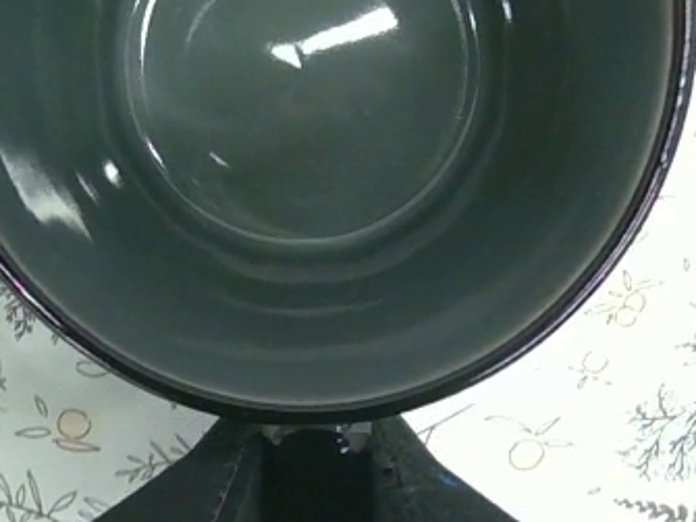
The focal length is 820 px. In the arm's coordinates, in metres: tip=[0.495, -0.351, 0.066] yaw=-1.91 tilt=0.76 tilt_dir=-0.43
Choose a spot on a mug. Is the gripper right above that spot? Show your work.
Mug: at (304, 94)
Going straight down, the gripper lands at: (319, 409)
Offset right in the image ≈ -0.003 m
Offset up in the image ≈ 0.055 m
Image right, in the arm's axes = (cos(yaw), sin(yaw)) = (cos(-1.91), sin(-1.91)) = (-0.333, -0.943)
Image up, in the arm's axes = (-sin(yaw), cos(yaw)) = (0.943, -0.333)
Move = offset right · image right + offset up · image up = -0.003 · (-0.333, -0.943) + 0.055 · (0.943, -0.333) = (0.053, -0.015) m
Target = tip + move = (0.495, -0.351) + (0.053, -0.015) = (0.548, -0.366) m
Distance to move = √(0.053² + (-0.015)²) = 0.055 m
Lined up (within 0.02 m)? 0.055 ≥ 0.02, so no
